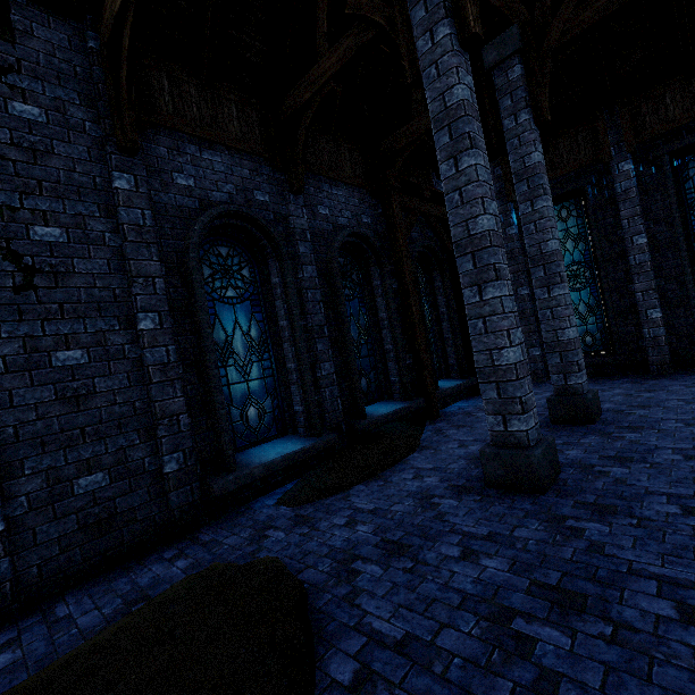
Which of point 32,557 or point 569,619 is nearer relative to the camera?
point 569,619

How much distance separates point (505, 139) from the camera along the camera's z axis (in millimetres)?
6992

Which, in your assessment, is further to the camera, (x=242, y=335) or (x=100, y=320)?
(x=242, y=335)

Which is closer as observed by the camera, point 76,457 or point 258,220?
point 76,457

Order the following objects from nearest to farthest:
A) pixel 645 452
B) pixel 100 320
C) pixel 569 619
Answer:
pixel 569 619 < pixel 100 320 < pixel 645 452

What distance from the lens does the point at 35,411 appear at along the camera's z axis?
13.1 ft

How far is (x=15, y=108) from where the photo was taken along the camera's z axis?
4244mm

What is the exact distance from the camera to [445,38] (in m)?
4.47

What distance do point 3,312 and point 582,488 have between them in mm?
6754

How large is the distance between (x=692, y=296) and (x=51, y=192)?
511 inches

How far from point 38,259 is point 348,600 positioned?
4924 mm

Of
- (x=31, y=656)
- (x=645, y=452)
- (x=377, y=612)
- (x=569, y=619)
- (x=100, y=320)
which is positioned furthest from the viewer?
(x=645, y=452)

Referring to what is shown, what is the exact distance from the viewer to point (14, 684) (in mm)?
2731

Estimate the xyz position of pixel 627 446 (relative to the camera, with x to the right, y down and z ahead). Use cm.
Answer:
(395, 141, 518)

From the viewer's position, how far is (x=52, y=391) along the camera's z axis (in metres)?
4.12

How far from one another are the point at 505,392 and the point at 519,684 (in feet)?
9.50

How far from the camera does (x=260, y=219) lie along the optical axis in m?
6.23

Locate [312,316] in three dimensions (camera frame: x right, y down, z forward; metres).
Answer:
(-0.68, -0.60, 7.07)

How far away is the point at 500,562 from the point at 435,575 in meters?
0.57

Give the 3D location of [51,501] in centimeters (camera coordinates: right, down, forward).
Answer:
(-328, 171, 398)

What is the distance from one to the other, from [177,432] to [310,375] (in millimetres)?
2388

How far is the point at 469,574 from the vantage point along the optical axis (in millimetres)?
3077

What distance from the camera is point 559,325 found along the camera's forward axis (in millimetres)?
6678
